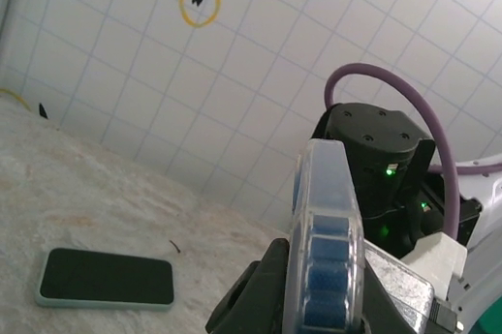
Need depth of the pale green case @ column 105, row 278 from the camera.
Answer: 17.5 inches
